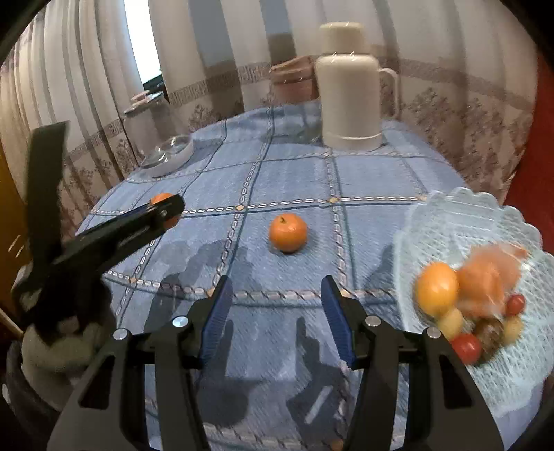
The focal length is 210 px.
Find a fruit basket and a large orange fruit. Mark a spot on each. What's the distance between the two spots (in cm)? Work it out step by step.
Fruit basket: pixel (441, 229), depth ≈ 16.8 cm
Large orange fruit: pixel (287, 229), depth ≈ 20.7 cm
Difference across the image ≈ 15.8 cm
Depth difference = 20.7 - 16.8 = 3.9 cm
Total distance = sqrt(difference across the image^2 + depth difference^2) = sqrt(15.8^2 + 3.9^2) = 16.3 cm
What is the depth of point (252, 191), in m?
0.310
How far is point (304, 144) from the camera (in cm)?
40.9
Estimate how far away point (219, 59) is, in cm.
45.5
